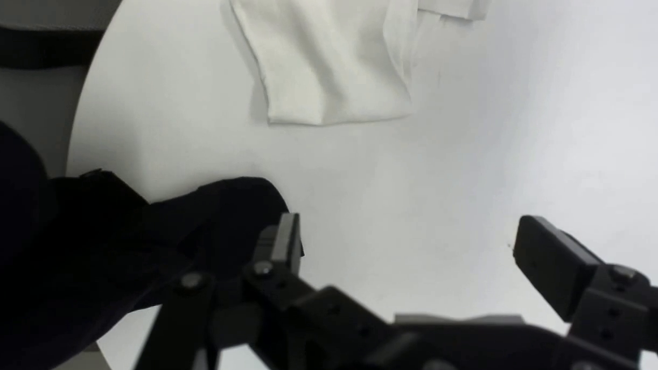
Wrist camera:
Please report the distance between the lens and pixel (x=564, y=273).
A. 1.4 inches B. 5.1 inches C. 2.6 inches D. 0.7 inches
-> B
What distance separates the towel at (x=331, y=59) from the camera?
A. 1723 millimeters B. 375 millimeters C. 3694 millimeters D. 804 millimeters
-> B
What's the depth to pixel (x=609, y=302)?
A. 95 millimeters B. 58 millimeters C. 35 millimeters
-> A
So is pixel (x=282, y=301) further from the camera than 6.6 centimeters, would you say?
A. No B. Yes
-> B
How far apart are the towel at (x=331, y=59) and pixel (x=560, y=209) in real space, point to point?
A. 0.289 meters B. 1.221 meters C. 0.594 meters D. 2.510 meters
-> A
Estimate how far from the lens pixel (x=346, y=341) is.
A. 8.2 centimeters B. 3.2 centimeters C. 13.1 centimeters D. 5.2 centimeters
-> A
